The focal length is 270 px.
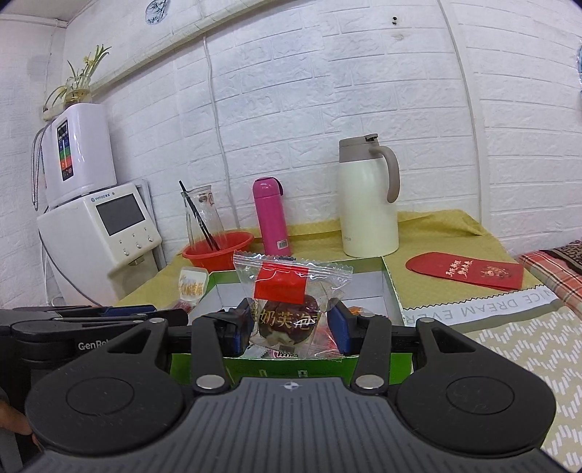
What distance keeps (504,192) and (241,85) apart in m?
0.757

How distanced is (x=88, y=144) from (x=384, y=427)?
2.871 ft

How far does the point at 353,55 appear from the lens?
1.809 feet

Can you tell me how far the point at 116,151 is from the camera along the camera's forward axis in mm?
769

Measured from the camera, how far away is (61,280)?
69.8 cm

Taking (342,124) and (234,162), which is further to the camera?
(234,162)

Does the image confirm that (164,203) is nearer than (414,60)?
No

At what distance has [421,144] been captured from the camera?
0.584 meters

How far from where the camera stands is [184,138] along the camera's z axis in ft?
2.324

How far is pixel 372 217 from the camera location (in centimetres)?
54.6

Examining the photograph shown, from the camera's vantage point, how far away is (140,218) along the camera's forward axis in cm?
74.1

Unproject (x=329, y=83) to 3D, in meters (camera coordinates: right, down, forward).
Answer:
(0.091, -0.375, 0.588)

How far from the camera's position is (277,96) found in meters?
0.624

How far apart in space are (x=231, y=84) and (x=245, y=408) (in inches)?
29.60

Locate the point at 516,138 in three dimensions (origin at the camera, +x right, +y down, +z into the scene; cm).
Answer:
(59.7, -26.0, 50.2)

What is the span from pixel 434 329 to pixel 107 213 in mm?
788

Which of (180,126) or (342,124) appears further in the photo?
(180,126)

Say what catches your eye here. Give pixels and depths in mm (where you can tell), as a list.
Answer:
- clear pastry packet (291,301)
- green box (394,294): 280 mm
